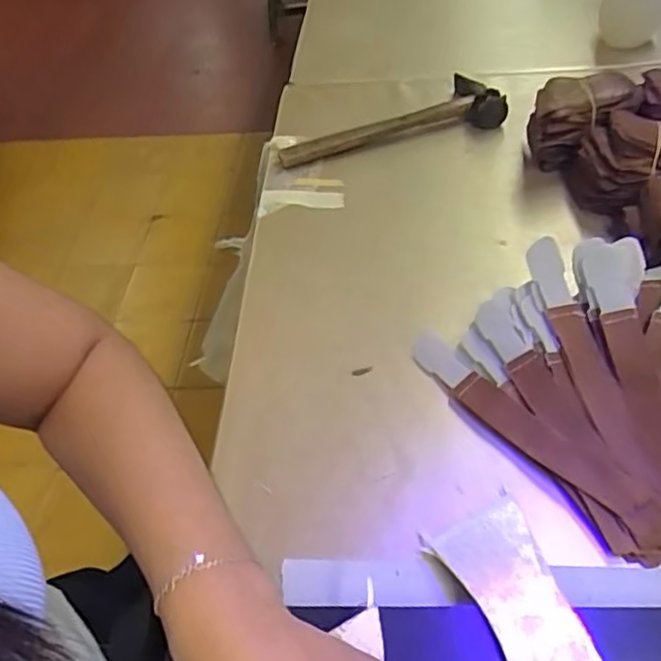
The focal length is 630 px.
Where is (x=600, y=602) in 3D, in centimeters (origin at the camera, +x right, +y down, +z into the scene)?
(15.5, 15.6, 35.1)

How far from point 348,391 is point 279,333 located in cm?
8.7

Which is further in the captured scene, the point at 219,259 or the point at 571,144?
the point at 219,259

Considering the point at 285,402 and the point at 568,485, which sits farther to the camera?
the point at 285,402

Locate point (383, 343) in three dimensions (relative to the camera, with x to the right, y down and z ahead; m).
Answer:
(0.043, 0.011, 0.513)

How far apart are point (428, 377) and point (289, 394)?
4.31 inches

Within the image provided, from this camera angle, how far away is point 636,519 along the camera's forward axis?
38.1 centimetres

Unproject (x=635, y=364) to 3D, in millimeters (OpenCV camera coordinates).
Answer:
(211, 24, 431)

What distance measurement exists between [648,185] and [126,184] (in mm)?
1548

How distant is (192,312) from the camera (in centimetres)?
159.9

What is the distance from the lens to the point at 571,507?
40.1 centimetres

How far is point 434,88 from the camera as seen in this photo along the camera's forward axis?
76.3 cm

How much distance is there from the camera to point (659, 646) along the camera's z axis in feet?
1.082

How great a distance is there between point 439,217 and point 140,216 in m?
1.306

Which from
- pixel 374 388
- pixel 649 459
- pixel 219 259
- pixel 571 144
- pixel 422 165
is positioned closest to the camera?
pixel 649 459

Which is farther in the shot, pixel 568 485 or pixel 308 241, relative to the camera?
pixel 308 241

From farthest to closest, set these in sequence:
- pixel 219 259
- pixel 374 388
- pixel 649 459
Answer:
pixel 219 259 > pixel 374 388 > pixel 649 459

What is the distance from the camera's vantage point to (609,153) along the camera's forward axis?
1.791ft

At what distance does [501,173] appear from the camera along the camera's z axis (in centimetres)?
63.6

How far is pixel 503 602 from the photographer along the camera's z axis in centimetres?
34.7

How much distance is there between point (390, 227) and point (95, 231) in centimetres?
130.4

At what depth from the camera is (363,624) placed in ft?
1.029

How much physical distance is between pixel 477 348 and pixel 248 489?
198mm
